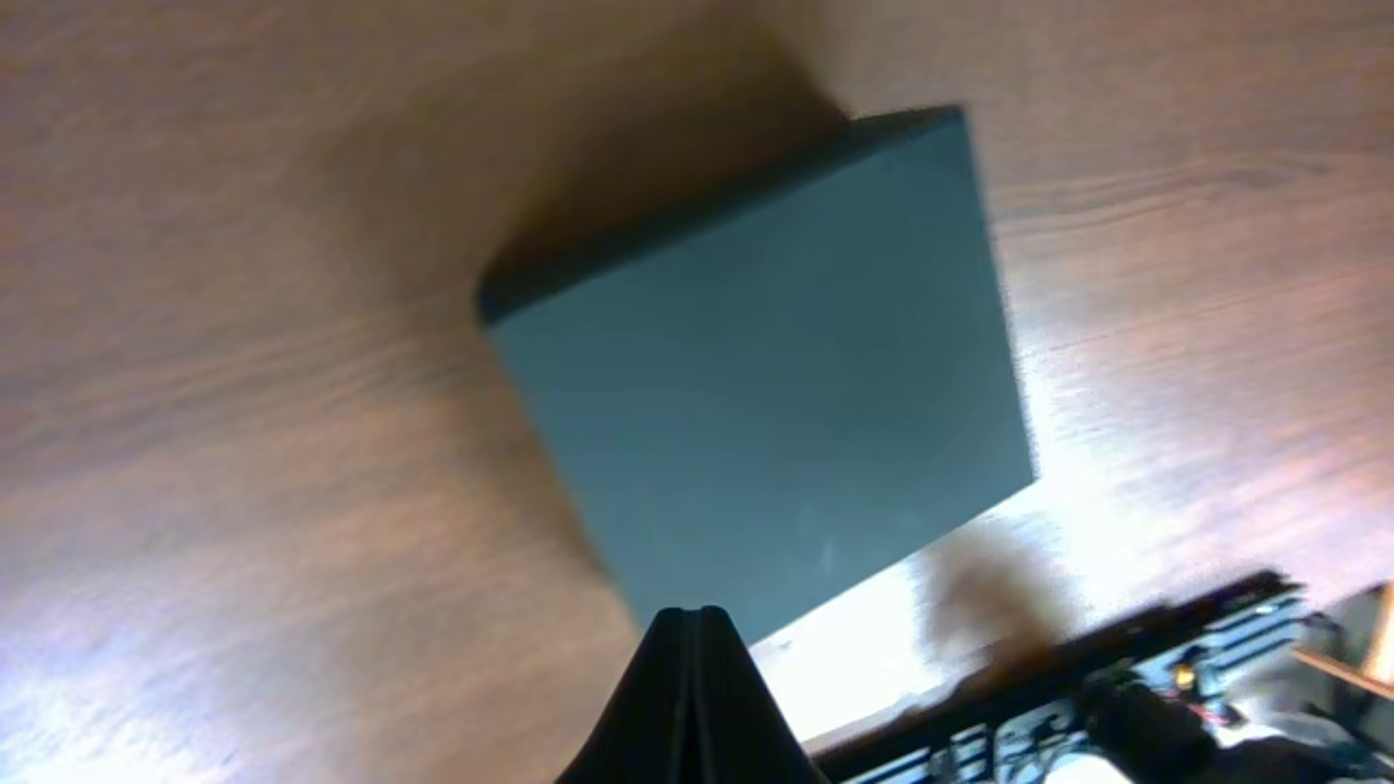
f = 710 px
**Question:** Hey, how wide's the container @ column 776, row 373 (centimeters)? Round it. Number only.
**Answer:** 20

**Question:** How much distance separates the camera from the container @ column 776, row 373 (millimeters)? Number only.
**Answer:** 279

